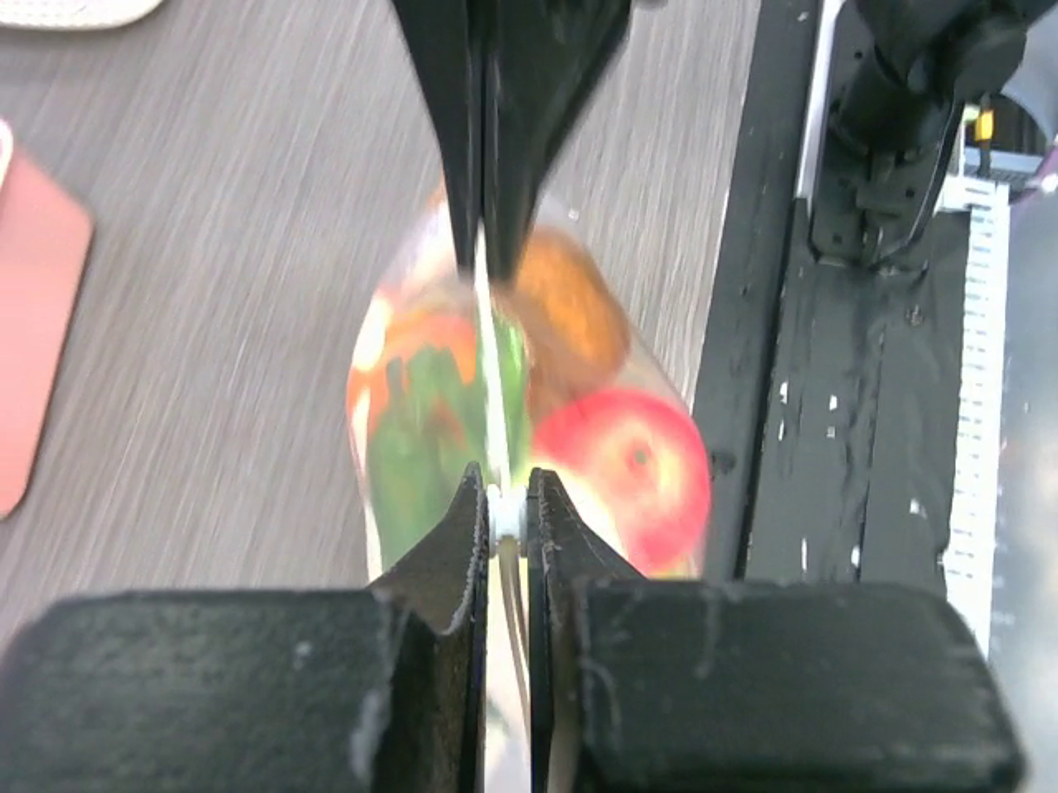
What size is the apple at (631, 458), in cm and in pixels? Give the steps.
Actual size ≈ 7.0 cm
Edge pixels: (579, 400), (703, 537)
Apparent size = √((703 - 579)² + (537 - 400)²) = 185 px
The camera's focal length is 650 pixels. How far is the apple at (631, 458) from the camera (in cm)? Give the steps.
Distance = focal length × actual size / apparent size = 650 × 7.0 / 185 = 24.6 cm
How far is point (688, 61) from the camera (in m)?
0.448
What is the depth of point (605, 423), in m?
0.231
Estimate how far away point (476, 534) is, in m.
0.103
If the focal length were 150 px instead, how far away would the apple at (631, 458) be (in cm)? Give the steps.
Distance = focal length × actual size / apparent size = 150 × 7.0 / 185 = 5.7 cm
